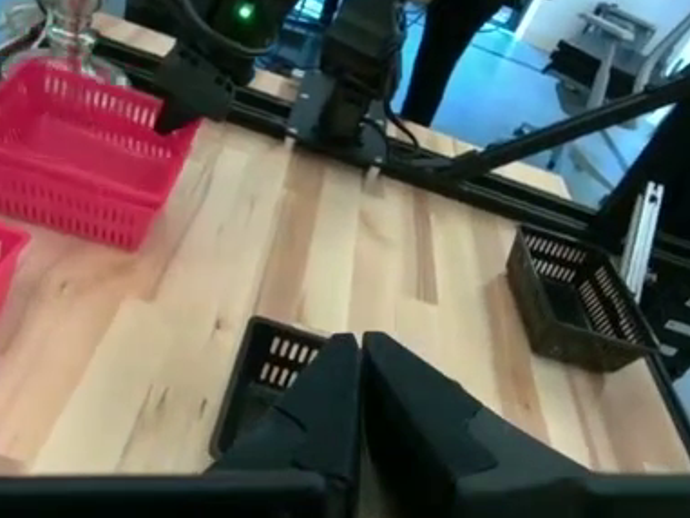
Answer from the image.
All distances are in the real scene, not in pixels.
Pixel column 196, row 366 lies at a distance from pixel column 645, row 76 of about 337.1 cm.
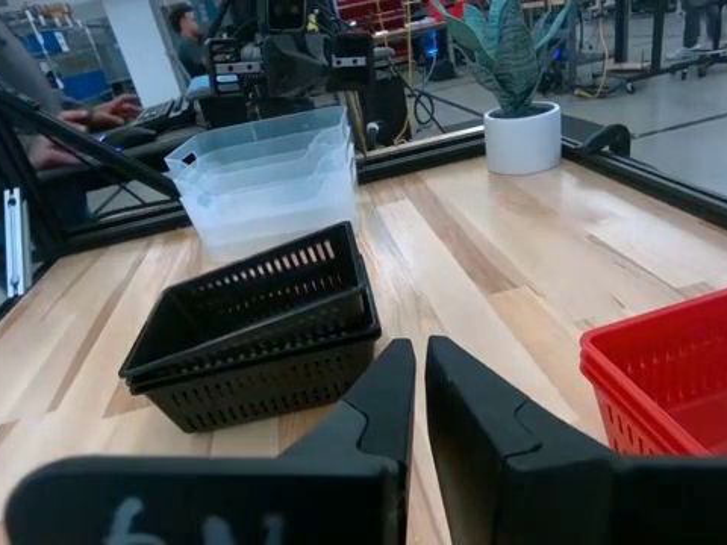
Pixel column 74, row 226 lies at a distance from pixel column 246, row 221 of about 39.1 cm.
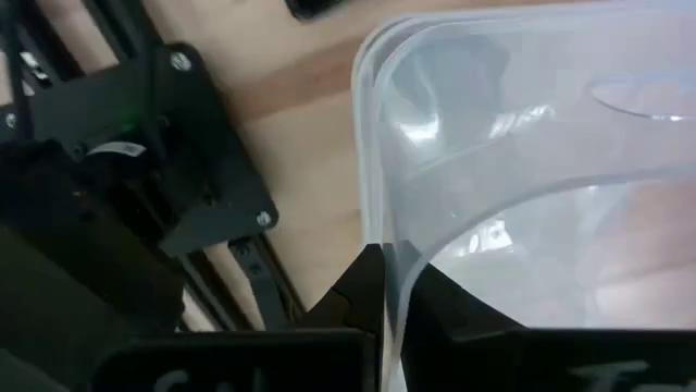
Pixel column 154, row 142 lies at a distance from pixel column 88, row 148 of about 4.8 cm.
